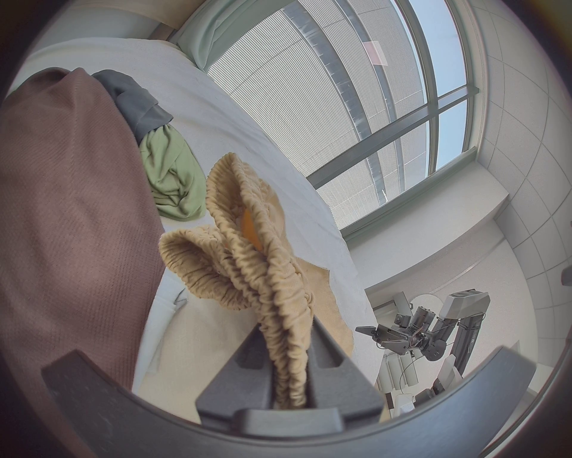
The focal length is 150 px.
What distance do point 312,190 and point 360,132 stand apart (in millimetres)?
753

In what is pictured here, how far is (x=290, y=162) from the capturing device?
3.547ft

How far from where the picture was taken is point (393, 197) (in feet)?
6.09

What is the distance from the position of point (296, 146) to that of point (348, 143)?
52.7 cm

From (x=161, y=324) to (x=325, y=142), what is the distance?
59.96 inches

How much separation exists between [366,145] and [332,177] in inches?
18.31

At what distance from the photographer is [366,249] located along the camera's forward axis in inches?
77.42

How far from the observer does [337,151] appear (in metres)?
1.37

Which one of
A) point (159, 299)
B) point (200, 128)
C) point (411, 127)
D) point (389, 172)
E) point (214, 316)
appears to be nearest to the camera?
point (159, 299)

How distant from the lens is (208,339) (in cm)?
12.9

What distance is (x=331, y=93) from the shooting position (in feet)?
2.97

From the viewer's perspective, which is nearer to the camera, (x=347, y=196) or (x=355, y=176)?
(x=355, y=176)

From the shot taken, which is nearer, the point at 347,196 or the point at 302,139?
the point at 302,139

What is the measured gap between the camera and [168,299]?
11.0 cm

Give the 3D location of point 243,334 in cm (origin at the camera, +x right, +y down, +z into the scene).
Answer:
(-5.2, 13.0, 16.5)

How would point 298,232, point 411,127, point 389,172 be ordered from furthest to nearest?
point 389,172
point 411,127
point 298,232

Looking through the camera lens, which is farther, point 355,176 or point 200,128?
point 355,176

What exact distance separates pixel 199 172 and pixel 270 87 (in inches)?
41.41

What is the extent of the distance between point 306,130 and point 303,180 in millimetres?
441

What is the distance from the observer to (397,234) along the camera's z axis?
1.77m

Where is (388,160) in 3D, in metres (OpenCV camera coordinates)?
(1.136, -0.759, 1.434)

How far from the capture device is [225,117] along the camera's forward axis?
1.466 ft

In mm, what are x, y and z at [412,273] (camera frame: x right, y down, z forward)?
(1901, 657, 1861)
